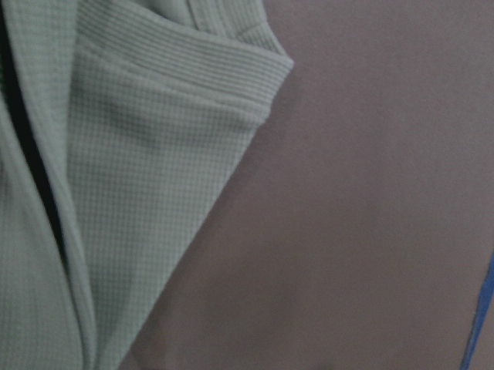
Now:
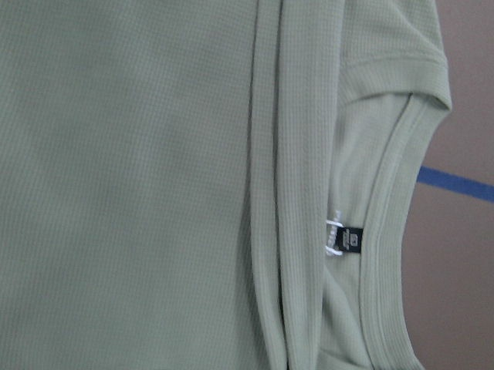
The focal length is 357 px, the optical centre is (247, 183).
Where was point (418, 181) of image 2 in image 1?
out of view
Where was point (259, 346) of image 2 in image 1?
out of view
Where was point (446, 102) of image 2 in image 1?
out of view
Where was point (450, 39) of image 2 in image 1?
out of view
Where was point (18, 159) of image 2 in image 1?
out of view
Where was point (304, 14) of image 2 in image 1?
out of view
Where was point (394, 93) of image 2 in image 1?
out of view
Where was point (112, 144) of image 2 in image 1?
out of view
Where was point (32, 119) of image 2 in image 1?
out of view
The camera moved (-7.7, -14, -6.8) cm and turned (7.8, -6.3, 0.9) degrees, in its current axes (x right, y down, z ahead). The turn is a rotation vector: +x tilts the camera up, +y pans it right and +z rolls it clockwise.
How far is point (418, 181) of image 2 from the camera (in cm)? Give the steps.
Same point in image 1: out of view, so can't triangulate
Depth by eye ≈ 21.0 cm
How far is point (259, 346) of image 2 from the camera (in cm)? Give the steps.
Same point in image 1: out of view, so can't triangulate
Depth by eye ≈ 18.9 cm
